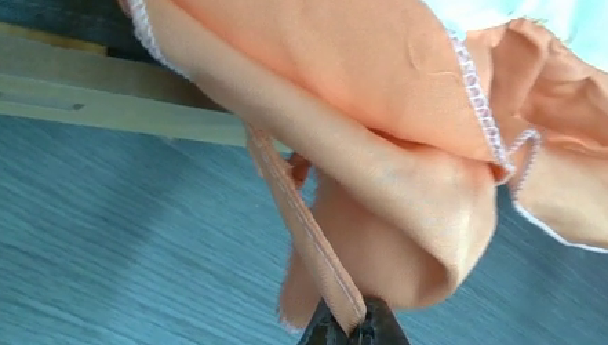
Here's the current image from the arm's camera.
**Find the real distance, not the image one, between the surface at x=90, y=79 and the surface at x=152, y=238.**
around 11cm

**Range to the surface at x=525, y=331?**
around 39cm

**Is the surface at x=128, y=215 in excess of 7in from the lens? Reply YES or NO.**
YES

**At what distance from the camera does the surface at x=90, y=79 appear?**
around 17cm

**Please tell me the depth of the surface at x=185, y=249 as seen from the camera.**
around 27cm

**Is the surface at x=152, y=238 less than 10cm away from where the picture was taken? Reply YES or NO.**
NO

